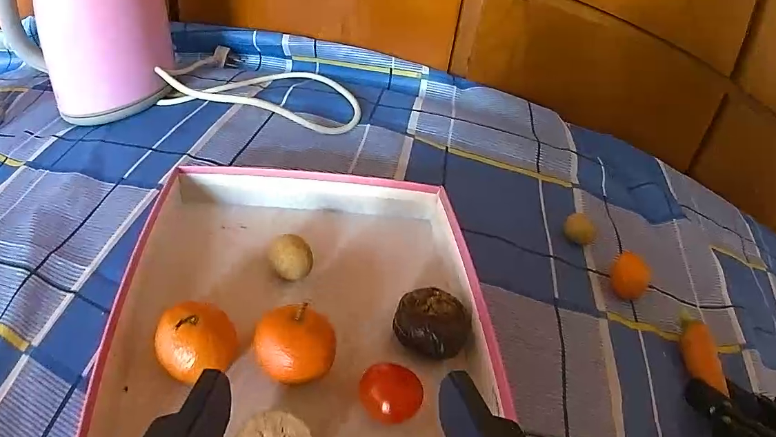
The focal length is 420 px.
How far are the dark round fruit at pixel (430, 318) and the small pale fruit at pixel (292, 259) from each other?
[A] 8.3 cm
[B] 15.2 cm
[A] 8.3 cm
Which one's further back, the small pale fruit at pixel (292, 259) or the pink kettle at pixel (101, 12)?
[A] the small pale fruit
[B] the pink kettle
[B] the pink kettle
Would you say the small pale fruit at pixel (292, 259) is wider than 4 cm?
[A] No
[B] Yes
[A] No
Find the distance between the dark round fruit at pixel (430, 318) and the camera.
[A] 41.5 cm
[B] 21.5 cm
[B] 21.5 cm
